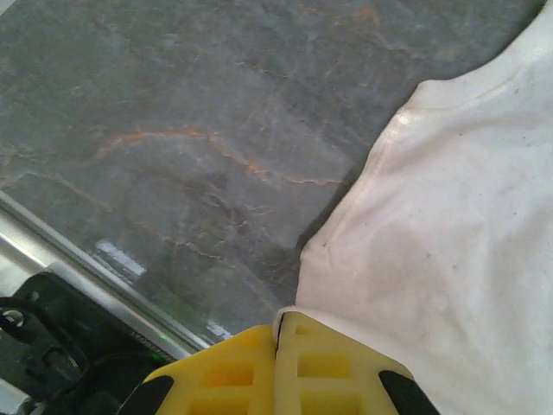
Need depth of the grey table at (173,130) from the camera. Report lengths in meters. Roughly 0.240 m from the viewpoint.
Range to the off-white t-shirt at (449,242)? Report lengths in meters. 0.272 m from the camera.
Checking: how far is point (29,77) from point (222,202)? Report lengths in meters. Around 0.151 m, point to point.
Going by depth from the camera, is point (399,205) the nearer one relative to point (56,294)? no
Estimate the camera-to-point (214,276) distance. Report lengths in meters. Its depth is about 0.252 m.
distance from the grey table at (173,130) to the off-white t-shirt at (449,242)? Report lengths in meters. That's roughly 0.231 m.
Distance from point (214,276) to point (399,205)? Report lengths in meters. That's roughly 0.153 m.
